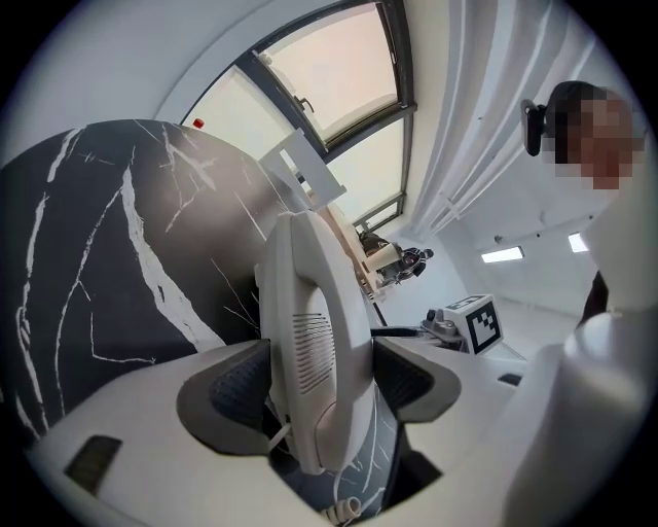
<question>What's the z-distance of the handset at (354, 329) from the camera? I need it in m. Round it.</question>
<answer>about 0.08 meters</answer>
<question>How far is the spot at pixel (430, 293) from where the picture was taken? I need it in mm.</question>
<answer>about 3699 millimeters</answer>
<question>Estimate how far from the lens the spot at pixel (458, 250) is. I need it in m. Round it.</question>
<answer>about 3.45 meters</answer>
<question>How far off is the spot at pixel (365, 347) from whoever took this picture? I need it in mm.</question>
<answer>about 84 millimeters</answer>
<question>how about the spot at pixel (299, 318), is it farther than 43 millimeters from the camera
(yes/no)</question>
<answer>yes</answer>
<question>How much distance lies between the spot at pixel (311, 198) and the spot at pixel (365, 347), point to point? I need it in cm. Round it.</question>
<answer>about 59 centimeters</answer>
